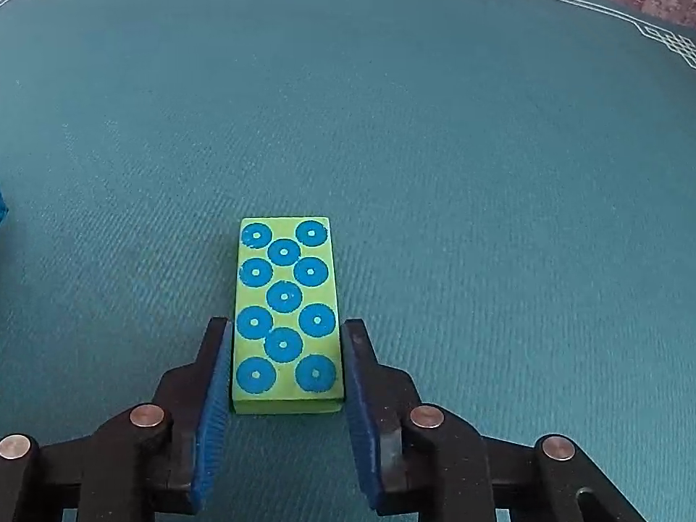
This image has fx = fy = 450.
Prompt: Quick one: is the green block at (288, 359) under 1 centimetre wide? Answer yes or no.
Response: No.

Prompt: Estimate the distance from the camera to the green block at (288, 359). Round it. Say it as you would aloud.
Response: Eleven centimetres.

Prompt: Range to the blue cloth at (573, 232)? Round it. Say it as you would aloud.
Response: Fifteen centimetres.

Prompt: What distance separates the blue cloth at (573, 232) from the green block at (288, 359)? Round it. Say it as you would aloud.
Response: Thirteen centimetres.

